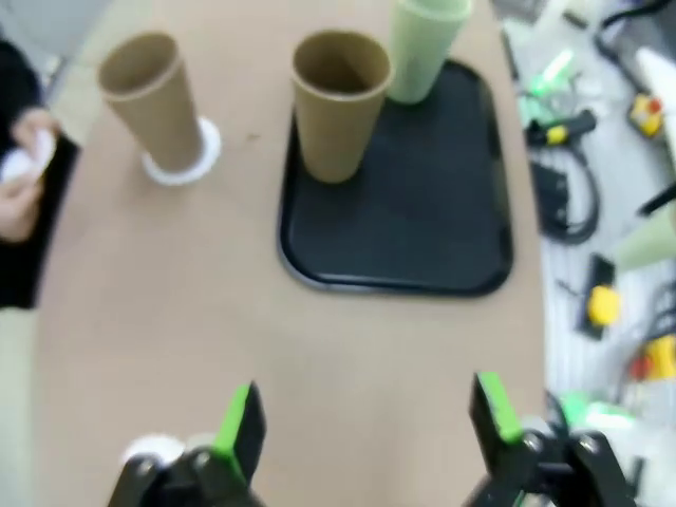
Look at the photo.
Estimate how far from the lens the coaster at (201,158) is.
~0.424 m.
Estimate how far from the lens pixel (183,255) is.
~0.395 m.
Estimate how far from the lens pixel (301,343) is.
~0.378 m.
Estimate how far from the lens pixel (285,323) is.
~0.383 m.
